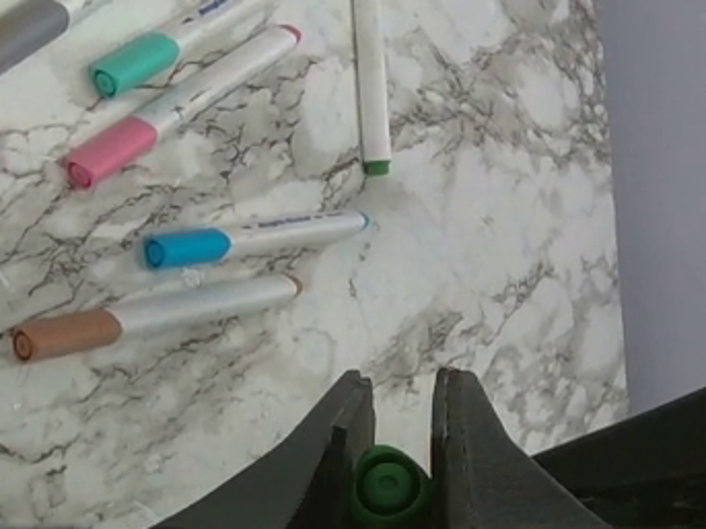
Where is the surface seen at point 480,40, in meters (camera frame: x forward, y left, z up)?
(0.499, -0.080, 0.139)

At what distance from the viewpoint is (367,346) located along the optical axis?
39.9cm

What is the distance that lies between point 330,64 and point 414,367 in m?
0.163

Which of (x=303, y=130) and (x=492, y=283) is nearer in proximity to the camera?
(x=303, y=130)

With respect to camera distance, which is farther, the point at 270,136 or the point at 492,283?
the point at 492,283

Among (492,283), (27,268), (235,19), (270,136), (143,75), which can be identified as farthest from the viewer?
(492,283)

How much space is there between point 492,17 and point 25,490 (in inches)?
15.43

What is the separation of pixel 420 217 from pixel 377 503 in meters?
0.333

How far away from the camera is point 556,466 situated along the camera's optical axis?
0.470 ft

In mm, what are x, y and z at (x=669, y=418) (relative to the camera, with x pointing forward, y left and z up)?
(138, -56, -27)

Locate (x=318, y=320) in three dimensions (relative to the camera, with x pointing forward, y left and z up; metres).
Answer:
(0.368, 0.015, -0.025)

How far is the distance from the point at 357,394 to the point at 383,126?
28.0 centimetres

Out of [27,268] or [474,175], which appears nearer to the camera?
[27,268]

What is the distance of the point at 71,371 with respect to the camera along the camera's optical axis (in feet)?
0.879

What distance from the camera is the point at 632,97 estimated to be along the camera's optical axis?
0.704m

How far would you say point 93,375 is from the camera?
0.274 metres

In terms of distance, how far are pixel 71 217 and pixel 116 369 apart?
0.053m

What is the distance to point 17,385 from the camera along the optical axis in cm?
25.3

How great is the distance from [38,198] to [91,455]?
85 mm

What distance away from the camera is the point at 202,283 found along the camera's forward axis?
0.314 m

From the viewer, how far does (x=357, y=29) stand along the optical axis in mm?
392

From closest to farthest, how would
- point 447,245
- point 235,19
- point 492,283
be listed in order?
point 235,19, point 447,245, point 492,283

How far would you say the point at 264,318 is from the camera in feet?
1.117
